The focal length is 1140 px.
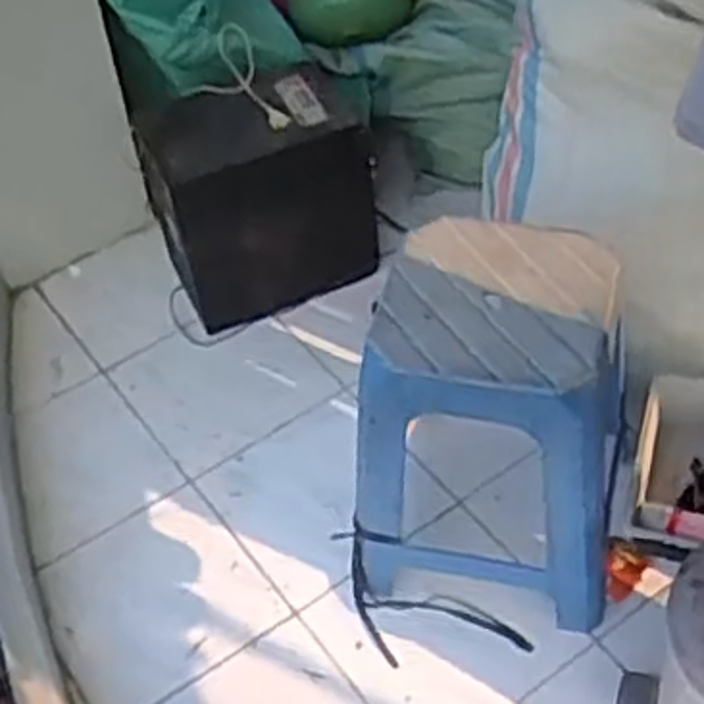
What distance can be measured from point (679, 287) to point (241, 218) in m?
0.704

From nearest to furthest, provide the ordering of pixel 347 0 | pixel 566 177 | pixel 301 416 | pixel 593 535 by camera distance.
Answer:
pixel 593 535 < pixel 566 177 < pixel 301 416 < pixel 347 0

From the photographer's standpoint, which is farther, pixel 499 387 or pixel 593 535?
pixel 593 535

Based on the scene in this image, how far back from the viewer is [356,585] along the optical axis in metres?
1.612

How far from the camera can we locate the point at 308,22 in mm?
2085

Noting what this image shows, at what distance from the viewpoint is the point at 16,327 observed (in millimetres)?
2034

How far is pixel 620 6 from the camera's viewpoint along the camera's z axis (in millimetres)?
1507

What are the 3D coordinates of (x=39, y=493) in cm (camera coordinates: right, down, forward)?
(-47.7, 21.7, 177.2)

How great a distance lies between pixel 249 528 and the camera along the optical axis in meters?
1.697

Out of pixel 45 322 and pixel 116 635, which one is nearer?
pixel 116 635

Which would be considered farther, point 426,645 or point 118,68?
point 118,68

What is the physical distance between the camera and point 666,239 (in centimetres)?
164.7

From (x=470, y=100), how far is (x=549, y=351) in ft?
2.887

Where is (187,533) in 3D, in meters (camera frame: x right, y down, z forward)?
(-0.244, 0.270, 1.708)

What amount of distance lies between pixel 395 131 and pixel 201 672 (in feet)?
3.379

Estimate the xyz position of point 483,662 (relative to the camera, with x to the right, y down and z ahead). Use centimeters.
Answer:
(17.9, 42.2, 153.8)

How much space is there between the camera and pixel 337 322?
1.996m

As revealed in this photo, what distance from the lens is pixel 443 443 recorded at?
5.583ft

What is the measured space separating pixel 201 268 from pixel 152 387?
21.1cm

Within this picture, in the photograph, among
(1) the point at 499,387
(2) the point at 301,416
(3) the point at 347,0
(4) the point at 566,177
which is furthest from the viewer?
(3) the point at 347,0

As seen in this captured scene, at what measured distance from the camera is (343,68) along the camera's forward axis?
204.9 cm

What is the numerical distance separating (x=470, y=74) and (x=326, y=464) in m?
0.761

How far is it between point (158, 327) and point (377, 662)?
73.5 cm
